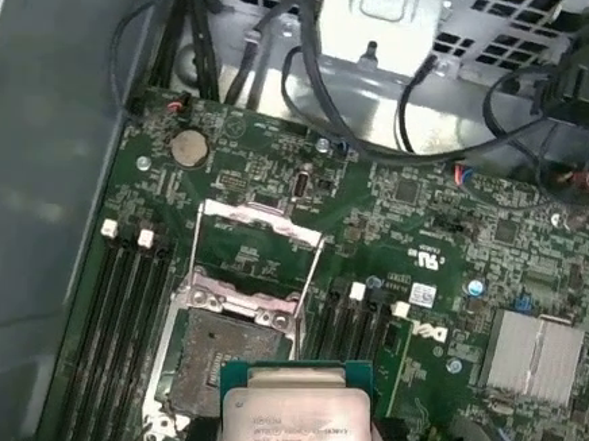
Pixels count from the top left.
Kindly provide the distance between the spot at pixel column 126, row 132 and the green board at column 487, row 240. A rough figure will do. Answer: 210 millimeters
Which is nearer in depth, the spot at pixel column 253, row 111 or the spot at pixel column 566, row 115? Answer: the spot at pixel column 566, row 115
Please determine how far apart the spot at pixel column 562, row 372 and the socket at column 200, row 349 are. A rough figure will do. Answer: 191 millimeters
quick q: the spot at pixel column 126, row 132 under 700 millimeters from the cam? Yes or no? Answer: yes
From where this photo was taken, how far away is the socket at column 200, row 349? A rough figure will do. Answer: 286 millimeters
